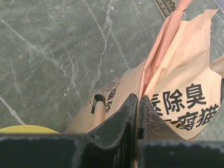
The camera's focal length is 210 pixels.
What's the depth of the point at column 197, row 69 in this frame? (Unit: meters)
about 0.184 meters
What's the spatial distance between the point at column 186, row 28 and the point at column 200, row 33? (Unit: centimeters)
about 2.0 centimeters
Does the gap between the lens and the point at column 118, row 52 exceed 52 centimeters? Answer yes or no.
no
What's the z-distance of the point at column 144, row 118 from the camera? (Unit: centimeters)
about 9.8 centimeters
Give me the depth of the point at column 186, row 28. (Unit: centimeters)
about 15.4 centimeters
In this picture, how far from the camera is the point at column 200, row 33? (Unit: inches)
about 6.5 inches
